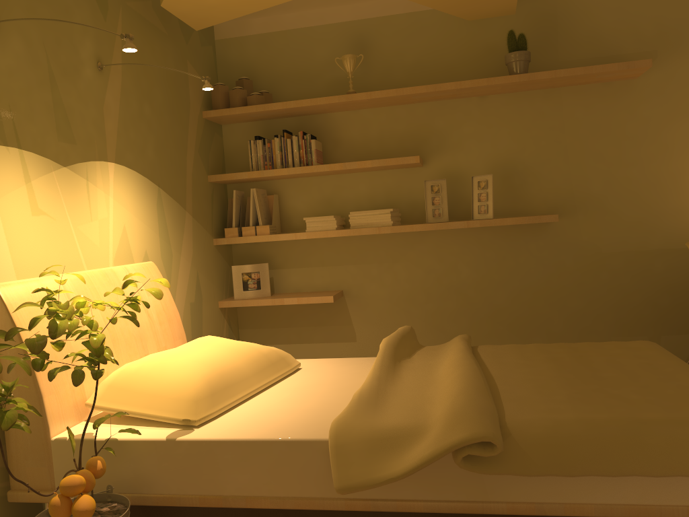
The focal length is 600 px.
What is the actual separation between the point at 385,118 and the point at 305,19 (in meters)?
0.83

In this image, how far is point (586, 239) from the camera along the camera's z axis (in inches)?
143

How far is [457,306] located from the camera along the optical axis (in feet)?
12.5

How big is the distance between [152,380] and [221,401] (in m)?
0.25

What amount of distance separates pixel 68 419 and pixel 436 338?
238cm

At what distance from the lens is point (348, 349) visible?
3.97m

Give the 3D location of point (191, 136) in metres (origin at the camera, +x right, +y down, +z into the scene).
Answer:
(-0.91, -0.73, 3.56)

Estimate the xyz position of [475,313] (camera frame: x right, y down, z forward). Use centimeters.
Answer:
(83, 35, 379)

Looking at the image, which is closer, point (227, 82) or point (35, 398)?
point (35, 398)

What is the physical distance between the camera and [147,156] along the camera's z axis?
3.04 meters

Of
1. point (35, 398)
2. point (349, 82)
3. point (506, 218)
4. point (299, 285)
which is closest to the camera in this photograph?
point (35, 398)

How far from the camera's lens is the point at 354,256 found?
3.92 m

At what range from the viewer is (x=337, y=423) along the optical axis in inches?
68.6

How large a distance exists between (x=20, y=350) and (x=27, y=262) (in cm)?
38

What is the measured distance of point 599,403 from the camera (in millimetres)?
1756

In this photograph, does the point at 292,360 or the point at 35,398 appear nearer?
the point at 35,398

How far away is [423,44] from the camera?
3737mm

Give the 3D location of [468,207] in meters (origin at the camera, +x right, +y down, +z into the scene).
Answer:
(0.78, -0.32, 3.75)

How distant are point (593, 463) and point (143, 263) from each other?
2125 mm

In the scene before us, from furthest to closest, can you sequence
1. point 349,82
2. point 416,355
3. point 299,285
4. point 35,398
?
point 299,285 → point 349,82 → point 416,355 → point 35,398

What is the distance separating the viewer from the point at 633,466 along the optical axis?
1.53 m

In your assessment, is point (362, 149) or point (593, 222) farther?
point (362, 149)

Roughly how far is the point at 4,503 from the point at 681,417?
2.11 meters
